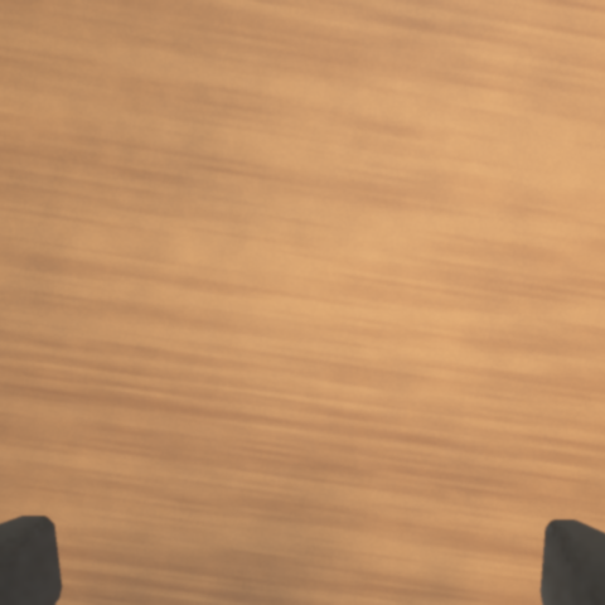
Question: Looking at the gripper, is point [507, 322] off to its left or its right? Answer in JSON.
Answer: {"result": "right"}

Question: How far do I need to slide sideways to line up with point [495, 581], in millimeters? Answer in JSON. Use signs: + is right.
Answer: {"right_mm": 59}

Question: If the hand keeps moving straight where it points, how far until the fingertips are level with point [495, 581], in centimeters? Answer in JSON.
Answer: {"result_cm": 8.5}

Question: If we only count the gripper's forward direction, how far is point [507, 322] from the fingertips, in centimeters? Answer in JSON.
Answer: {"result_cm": 8.7}

